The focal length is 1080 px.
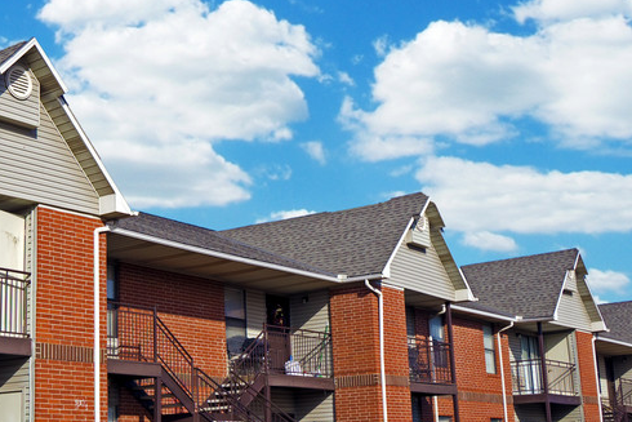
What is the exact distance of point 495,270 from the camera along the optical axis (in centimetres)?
4599

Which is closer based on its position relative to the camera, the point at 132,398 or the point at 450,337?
the point at 132,398

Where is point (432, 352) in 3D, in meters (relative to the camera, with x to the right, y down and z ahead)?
(3.53, 4.35, 34.23)

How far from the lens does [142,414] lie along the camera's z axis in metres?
24.8

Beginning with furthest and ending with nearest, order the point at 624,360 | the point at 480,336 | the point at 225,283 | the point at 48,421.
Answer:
the point at 624,360, the point at 480,336, the point at 225,283, the point at 48,421

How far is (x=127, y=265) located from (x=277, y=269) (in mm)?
4172

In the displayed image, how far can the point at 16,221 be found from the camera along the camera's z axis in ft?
65.8

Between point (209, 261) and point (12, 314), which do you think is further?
point (209, 261)

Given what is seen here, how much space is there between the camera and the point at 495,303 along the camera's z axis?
42.4 meters

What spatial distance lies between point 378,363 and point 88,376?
10840 millimetres

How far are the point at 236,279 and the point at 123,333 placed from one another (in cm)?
486

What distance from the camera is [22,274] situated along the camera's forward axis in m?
19.8

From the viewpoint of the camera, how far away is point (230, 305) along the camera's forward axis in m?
29.2

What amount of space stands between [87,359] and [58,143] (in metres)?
4.29

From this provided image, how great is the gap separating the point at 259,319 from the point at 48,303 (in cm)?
1082

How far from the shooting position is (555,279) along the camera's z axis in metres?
42.8

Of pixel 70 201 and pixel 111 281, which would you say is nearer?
pixel 70 201

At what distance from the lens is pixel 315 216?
35880mm

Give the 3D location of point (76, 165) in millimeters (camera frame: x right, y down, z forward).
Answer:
(-4825, -902, 21425)

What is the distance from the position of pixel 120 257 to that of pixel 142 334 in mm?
1916

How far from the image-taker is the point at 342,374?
3032 cm

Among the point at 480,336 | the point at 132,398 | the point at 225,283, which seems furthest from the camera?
the point at 480,336

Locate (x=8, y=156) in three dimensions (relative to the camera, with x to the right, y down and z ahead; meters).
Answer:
(-5.80, -1.01, 19.86)
